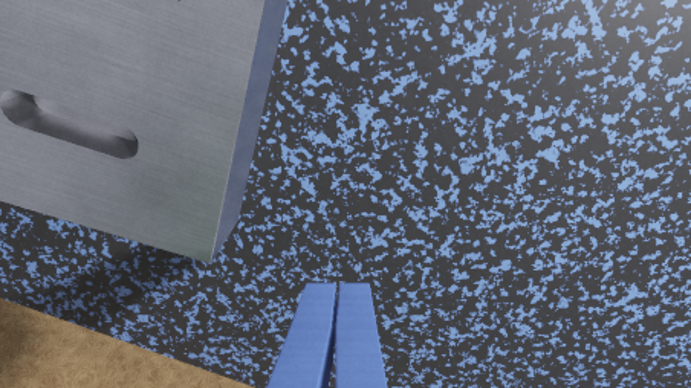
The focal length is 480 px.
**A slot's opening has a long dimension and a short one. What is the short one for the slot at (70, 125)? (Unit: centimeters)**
Around 1.5cm

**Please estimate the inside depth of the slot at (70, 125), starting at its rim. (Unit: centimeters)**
Around 1.8cm

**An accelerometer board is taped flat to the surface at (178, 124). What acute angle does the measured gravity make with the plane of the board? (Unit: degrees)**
Around 90°

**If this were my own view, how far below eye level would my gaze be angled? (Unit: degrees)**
Around 64°

